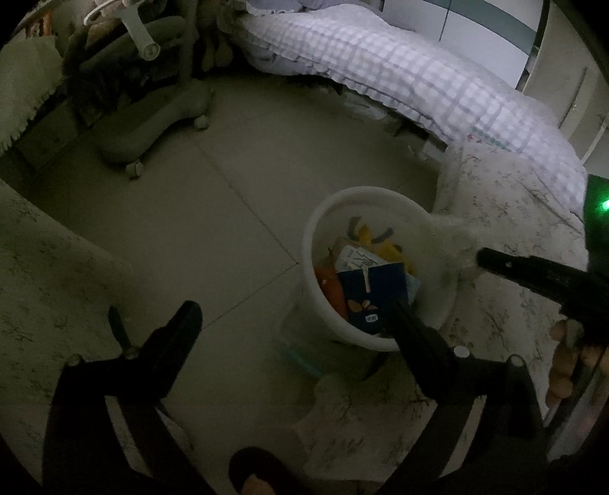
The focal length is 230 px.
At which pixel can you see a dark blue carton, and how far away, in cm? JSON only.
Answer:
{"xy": [375, 291], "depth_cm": 24.1}

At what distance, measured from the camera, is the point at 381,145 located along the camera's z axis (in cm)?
81.2

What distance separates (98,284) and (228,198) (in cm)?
41.7

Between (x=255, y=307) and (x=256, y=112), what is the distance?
781mm

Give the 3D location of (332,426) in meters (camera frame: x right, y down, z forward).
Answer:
(0.045, 0.224, 0.214)

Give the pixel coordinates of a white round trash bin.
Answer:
[323, 229]

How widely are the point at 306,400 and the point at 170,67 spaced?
1.323m

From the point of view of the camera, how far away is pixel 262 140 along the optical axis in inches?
30.19

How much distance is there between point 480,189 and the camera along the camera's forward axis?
0.933 ft

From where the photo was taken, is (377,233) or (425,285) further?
(377,233)

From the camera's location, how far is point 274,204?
631 millimetres

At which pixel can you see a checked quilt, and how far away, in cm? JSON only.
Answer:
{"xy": [418, 72], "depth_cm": 43.5}

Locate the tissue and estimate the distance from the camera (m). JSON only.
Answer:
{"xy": [452, 236], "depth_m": 0.250}

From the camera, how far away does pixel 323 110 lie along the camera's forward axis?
90.4 centimetres

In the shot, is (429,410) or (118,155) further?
(118,155)

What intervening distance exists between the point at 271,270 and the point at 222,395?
1.000ft

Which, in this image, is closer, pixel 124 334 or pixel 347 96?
pixel 124 334

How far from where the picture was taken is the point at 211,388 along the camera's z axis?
0.393 metres

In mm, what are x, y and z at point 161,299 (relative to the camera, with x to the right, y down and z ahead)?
(-317, 141, 477)

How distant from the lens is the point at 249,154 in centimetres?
72.6

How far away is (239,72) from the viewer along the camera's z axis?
1.111 m

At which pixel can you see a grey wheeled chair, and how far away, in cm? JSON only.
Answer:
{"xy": [152, 114], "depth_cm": 68.3}
